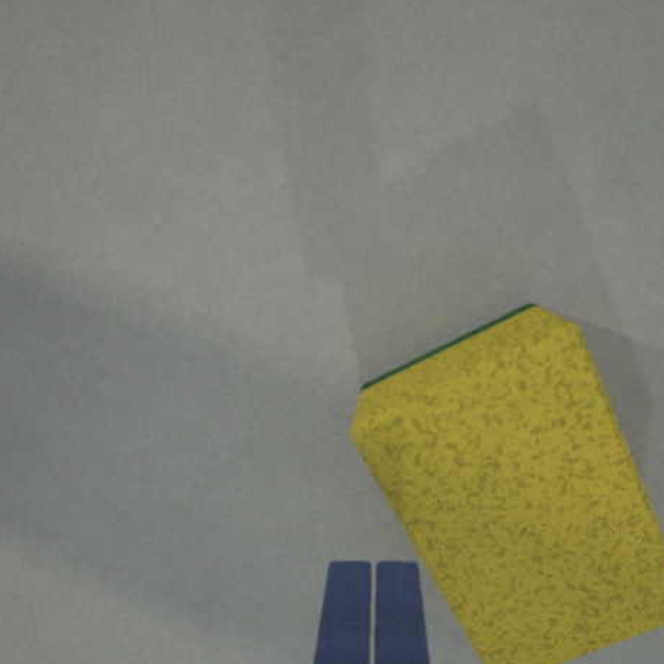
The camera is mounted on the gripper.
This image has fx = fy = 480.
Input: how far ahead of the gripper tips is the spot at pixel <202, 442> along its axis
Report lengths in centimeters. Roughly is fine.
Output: 6 cm
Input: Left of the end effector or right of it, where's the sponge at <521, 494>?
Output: Right
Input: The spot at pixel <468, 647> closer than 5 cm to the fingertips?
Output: No
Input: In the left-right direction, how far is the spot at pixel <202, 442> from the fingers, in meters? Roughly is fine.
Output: Left: 0.06 m
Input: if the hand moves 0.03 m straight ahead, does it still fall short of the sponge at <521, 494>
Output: No
